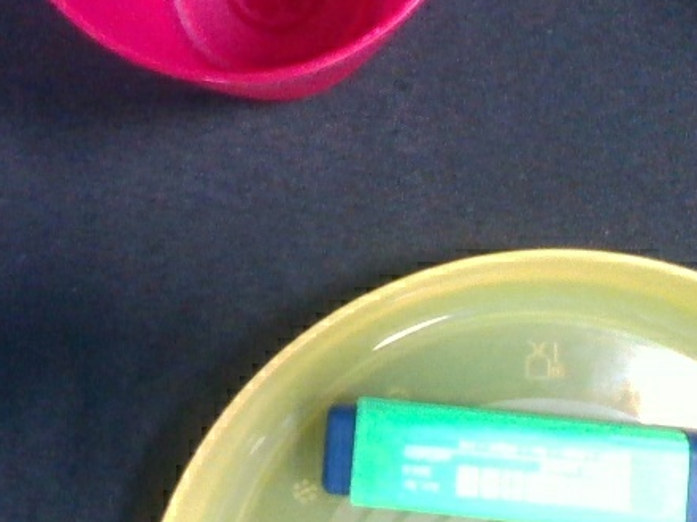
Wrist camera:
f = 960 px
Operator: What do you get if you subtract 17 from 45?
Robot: Subtracting 17 from 45 gives 28.
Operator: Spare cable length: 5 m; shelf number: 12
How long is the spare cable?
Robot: 5 m
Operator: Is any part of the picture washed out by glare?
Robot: Yes, around the lower right.
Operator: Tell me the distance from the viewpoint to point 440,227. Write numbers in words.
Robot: twenty-three centimetres
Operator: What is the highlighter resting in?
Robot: It is resting in the round yellow-green dish.
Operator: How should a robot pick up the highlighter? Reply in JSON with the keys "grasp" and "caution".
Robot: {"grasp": "grip the body across its narrow width", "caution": "avoid pushing down on the dish beneath it"}
